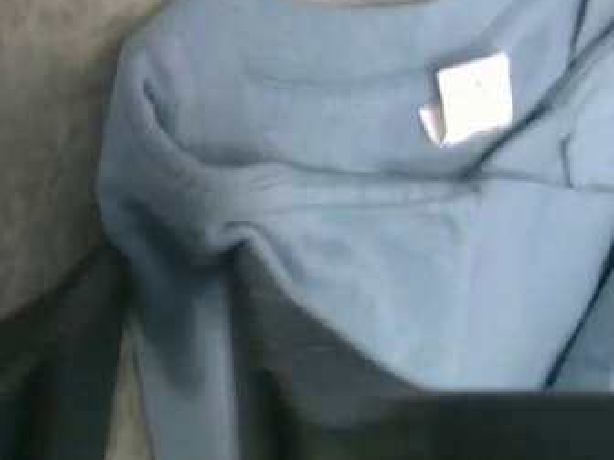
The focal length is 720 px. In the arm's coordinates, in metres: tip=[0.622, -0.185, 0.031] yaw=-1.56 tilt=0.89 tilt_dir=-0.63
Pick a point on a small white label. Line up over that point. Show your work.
Small white label: pixel (474, 106)
Spot straight below the gripper: (173, 252)
Error right in the image ~ 0.099 m
Error up in the image ~ 0.024 m
Image right, in the arm's axes = (cos(yaw), sin(yaw)) = (cos(-1.56), sin(-1.56)) = (0.011, -1.000)
Image up, in the arm's axes = (-sin(yaw), cos(yaw)) = (1.000, 0.011)
Move = error right * image right + error up * image up = 0.099 * (0.011, -1.000) + 0.024 * (1.000, 0.011) = (0.025, -0.099) m
Target = tip + move = (0.622, -0.185) + (0.025, -0.099) = (0.647, -0.284) m
Length of the move = sqrt(0.025**2 + (-0.099)**2) = 0.102 m
Already lined up (within 0.02 m)? 0.102 >= 0.02, so no
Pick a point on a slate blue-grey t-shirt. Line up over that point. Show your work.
Slate blue-grey t-shirt: pixel (426, 185)
Spot straight below the gripper: (173, 252)
Error right in the image ~ 0.082 m
Error up in the image ~ 0.004 m
Image right, in the arm's axes = (cos(yaw), sin(yaw)) = (cos(-1.56), sin(-1.56)) = (0.011, -1.000)
Image up, in the arm's axes = (-sin(yaw), cos(yaw)) = (1.000, 0.011)
Move = error right * image right + error up * image up = 0.082 * (0.011, -1.000) + 0.004 * (1.000, 0.011) = (0.005, -0.082) m
Target = tip + move = (0.622, -0.185) + (0.005, -0.082) = (0.627, -0.267) m
Length of the move = sqrt(0.005**2 + (-0.082)**2) = 0.082 m
Already lined up (within 0.02 m)? 0.082 >= 0.02, so no
